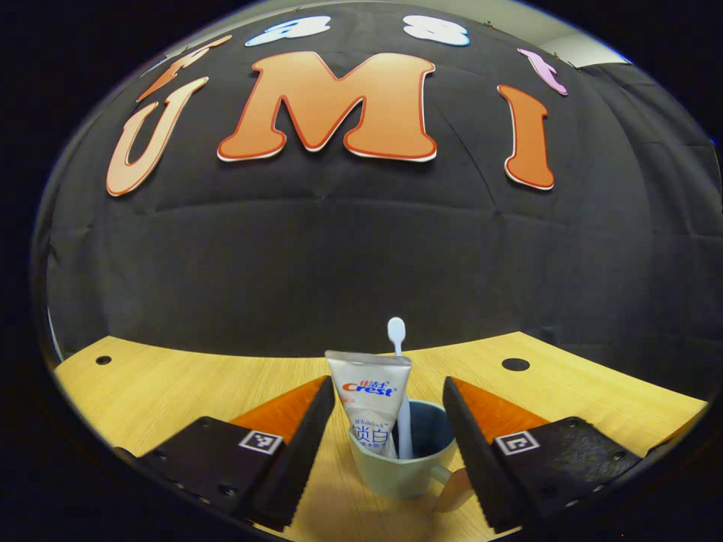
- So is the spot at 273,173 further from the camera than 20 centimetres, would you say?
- Yes
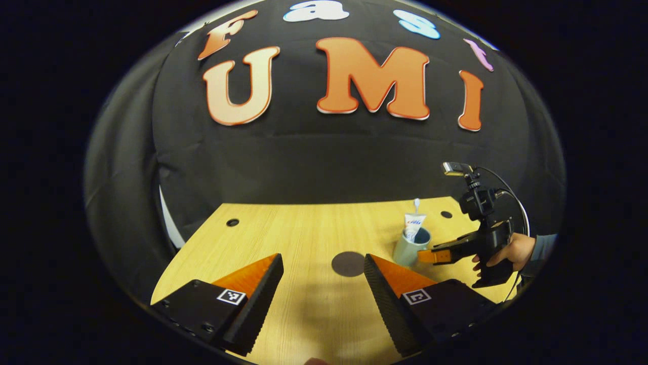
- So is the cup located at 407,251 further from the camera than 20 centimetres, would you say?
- Yes
